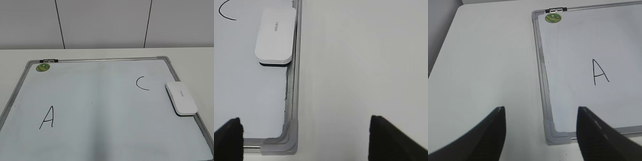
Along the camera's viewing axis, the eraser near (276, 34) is 398 millimeters out.
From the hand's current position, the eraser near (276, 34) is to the left.
